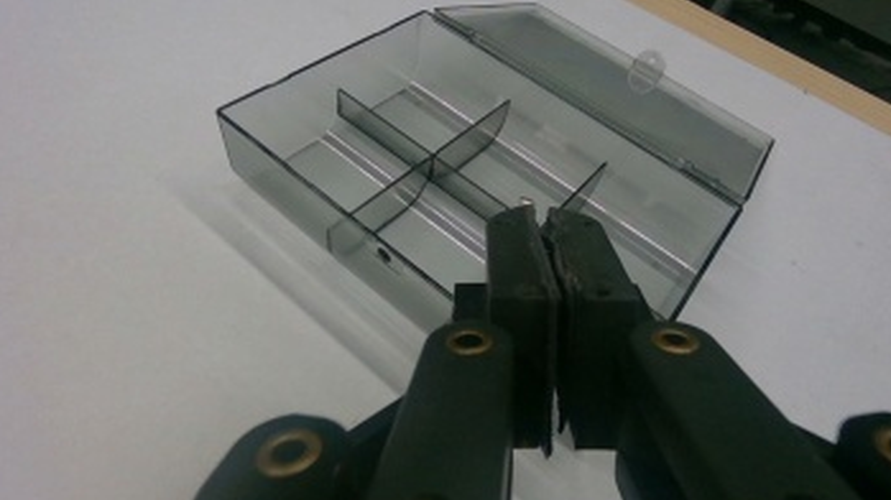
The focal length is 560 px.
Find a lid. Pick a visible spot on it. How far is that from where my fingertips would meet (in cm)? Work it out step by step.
Where the fingertips would meet: at (535, 253), depth ~ 11.2 cm
Lid: at (708, 144), depth ~ 32.8 cm
Forward = object depth - fingertip depth = 32.8 - 11.2 = 21.6 cm
Right of the fingertips ~ 11.9 cm
Down from the fingertips ~ -5.2 cm
Total distance = sqrt(forward**2 + right**2 + down**2) = sqrt(21.6**2 + 11.9**2 + (-5.2)**2) = 25.2 cm
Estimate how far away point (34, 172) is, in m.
0.233
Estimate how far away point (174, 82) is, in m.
0.281
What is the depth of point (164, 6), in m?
0.318
